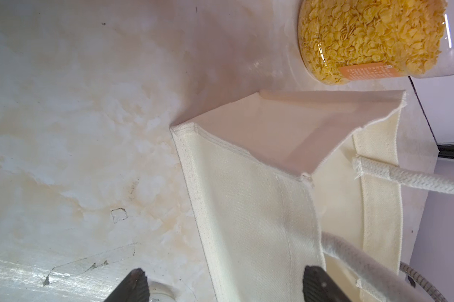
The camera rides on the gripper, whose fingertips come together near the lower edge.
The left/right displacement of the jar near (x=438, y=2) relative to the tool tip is 19.8 cm to the right.
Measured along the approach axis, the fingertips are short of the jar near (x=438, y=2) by 19.5 cm.
